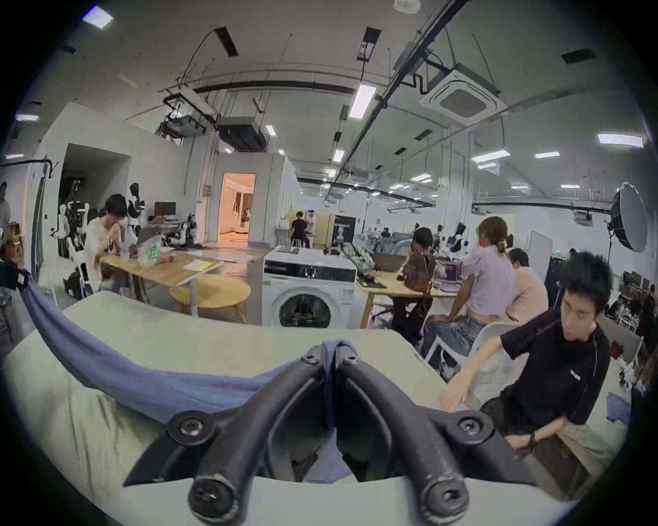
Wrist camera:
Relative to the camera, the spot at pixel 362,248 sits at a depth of 152 cm.
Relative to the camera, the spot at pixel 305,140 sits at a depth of 727 cm.
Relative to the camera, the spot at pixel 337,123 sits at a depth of 629 cm.
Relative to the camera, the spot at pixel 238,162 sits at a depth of 524 cm.
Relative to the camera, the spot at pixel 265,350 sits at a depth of 74 cm.
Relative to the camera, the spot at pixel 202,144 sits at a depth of 434 cm.
